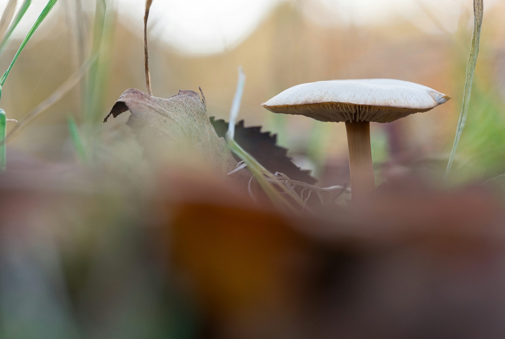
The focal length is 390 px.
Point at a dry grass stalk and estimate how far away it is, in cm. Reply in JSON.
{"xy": [50, 99], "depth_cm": 12.0}
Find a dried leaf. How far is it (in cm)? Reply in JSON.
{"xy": [173, 127], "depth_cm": 12.6}
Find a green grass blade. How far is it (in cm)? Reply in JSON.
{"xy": [77, 138], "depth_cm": 10.2}
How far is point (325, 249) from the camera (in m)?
0.081
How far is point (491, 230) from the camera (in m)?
0.082
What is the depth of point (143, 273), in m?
0.075
